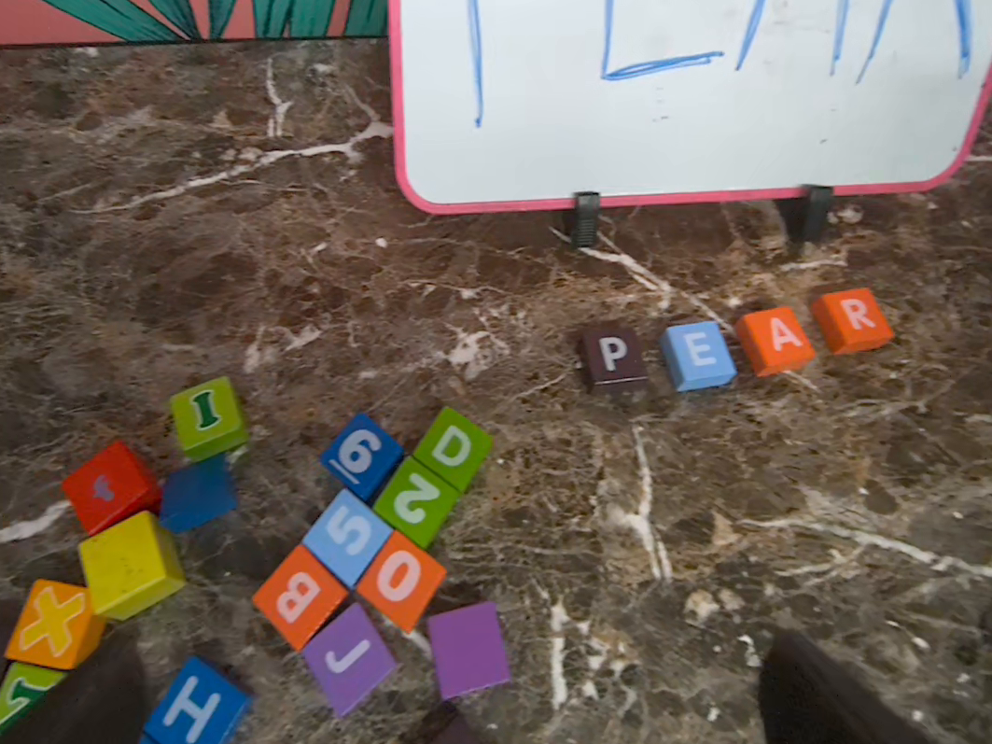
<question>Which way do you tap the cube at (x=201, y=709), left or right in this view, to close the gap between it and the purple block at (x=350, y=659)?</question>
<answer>right</answer>
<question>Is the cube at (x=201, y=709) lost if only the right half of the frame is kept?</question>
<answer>yes</answer>
